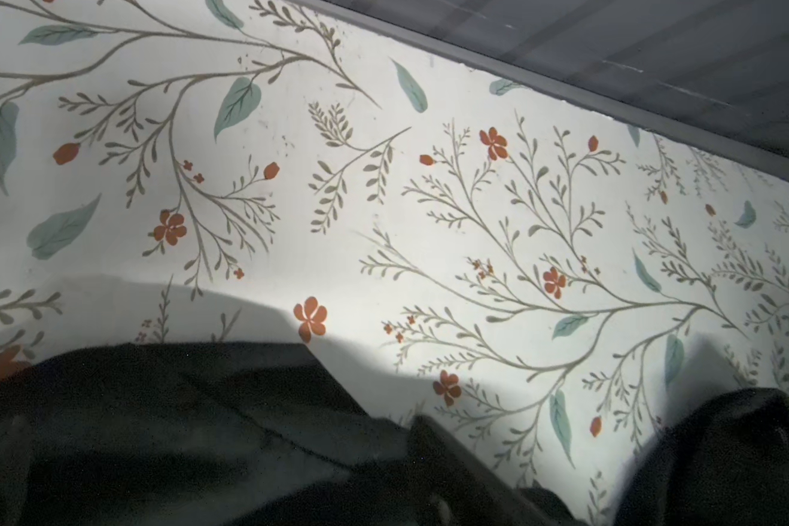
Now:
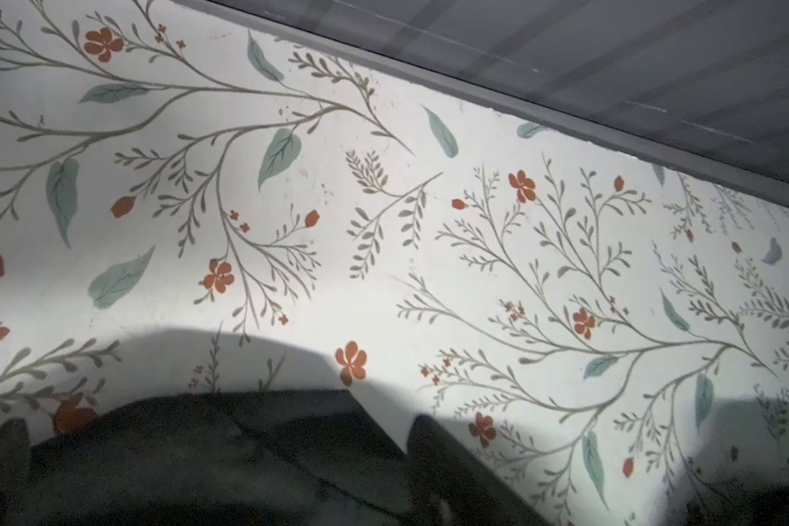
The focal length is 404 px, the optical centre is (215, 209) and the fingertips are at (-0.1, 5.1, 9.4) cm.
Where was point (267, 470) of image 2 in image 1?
[209, 419]
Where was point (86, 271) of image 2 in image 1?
[25, 220]
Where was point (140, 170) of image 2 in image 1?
[86, 116]
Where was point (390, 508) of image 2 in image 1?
[342, 459]
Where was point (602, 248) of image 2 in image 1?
[575, 208]
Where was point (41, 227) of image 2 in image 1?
out of view
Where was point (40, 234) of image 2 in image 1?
out of view
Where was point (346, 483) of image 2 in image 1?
[294, 434]
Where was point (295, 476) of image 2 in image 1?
[239, 425]
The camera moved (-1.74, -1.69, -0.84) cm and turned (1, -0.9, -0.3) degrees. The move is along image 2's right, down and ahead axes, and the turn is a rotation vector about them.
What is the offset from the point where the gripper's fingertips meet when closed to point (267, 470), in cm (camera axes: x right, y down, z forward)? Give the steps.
Match in image 1: (209, 419)
Lens distortion: small
With the camera's turn undone = (209, 419) rotated by (-1, 0.9, 0.3) degrees = (214, 428)
Disparity in x = 214 − 267 = -53 px
Pixels from centre = 214 − 215 = -1 px
Depth = (focal length × move right − pixels from centre × move ahead) ÷ disparity = (404 × (-1.74) − (-1) × (-0.84)) ÷ (-53) = (-702.96 − 0.84) ÷ (-53) = -703.8 ÷ (-53) = 13.3 cm
Right of the camera ≈ 1.7 cm
Down from the camera ≈ 8.0 cm
From the fingertips = (right, down, depth) − fingertips = (1.7, 8.0, 13.3) − (-0.1, 5.1, 9.4) = (1.8, 2.9, 3.9) cm
Is that point where the fingertips would close? no
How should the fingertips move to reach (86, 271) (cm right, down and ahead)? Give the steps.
Match in image 1: (25, 220)
Lens distortion: small
With the camera's turn undone = (25, 220) rotated by (-1, 0.9, 0.3) degrees = (33, 226)
Disparity in x = 33 − 86 = -53 px
Pixels from centre = 33 − 215 = -182 px
Depth = (focal length × move right − pixels from centre × move ahead) ÷ disparity = (404 × (-1.74) − (-182) × (-0.84)) ÷ (-53) = (-702.96 − 152.88) ÷ (-53) = -855.84 ÷ (-53) = 16.1 cm
Right of the camera ≈ -5.2 cm
Down from the camera ≈ 2.3 cm
From the fingertips = (right, down, depth) − fingertips = (-5.2, 2.3, 16.1) − (-0.1, 5.1, 9.4) = (-5.1, -2.8, 6.7) cm
Is that point where the fingertips would close? no
